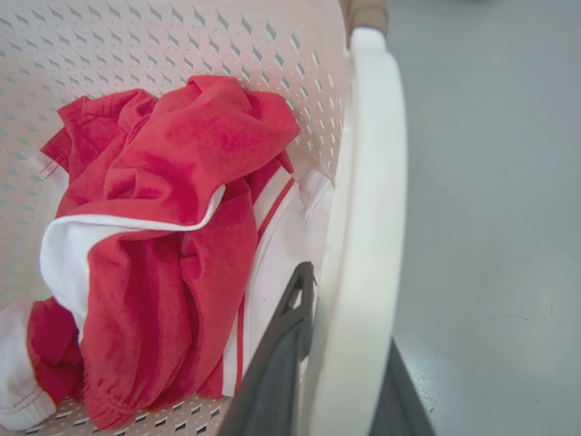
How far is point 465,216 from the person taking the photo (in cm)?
33.6

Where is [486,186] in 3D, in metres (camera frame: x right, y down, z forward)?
(0.239, -0.039, 0.336)

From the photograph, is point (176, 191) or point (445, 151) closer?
point (176, 191)

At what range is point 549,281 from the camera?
11.98 inches

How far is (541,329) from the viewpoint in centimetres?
29.9

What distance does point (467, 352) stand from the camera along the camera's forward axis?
31.3cm

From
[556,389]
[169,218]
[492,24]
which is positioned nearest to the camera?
[169,218]

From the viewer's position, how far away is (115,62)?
182mm

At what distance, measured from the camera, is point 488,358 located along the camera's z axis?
0.308 meters

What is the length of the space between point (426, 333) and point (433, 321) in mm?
16

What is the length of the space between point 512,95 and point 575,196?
0.471 ft

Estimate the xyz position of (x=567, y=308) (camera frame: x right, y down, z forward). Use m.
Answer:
(0.312, 0.103, 0.295)

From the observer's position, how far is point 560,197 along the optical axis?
0.313 metres

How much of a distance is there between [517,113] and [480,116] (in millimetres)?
44

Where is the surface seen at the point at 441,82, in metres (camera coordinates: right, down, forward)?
(0.195, -0.176, 0.361)

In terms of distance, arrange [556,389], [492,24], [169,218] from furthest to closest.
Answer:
1. [492,24]
2. [556,389]
3. [169,218]

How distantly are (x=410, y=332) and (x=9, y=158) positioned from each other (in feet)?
1.276

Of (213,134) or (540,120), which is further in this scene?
(540,120)

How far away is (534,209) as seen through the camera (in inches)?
12.56

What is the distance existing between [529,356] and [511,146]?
246mm

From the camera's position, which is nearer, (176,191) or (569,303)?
(176,191)

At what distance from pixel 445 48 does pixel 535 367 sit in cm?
39.9

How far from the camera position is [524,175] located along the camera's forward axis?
326mm
